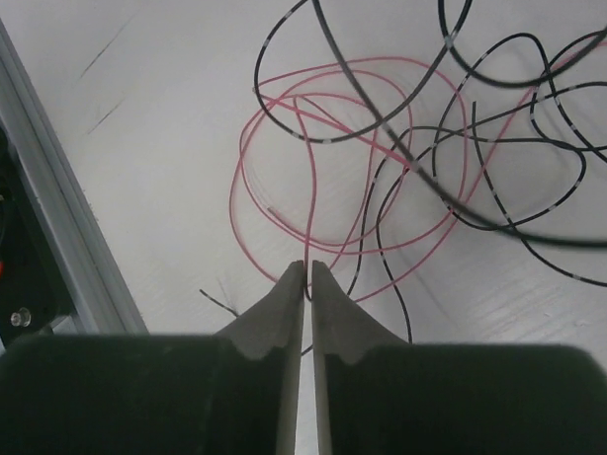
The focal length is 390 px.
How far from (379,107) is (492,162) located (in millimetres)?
61

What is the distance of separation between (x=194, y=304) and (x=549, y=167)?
20.0 cm

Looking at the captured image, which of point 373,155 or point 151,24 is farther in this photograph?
point 151,24

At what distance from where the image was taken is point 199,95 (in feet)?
0.78

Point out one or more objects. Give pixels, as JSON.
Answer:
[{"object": "red strand", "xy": [313, 180]}]

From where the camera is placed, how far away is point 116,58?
0.27 m

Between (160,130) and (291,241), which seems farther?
(160,130)

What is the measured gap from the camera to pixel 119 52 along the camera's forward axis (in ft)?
0.87

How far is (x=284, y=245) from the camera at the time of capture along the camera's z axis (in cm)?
21.2

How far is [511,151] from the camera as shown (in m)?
0.17

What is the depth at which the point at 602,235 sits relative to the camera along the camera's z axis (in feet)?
0.51

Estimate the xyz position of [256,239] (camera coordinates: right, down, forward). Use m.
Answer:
(-0.026, 0.007, 0.218)

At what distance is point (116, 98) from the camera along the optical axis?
264 millimetres

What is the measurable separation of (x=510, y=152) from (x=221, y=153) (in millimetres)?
153

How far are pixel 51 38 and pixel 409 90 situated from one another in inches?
10.74

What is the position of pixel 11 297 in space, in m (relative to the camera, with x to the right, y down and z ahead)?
(-0.214, 0.052, 0.282)

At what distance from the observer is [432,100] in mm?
185

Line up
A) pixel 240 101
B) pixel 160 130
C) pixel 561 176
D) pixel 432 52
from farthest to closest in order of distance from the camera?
pixel 160 130
pixel 240 101
pixel 432 52
pixel 561 176
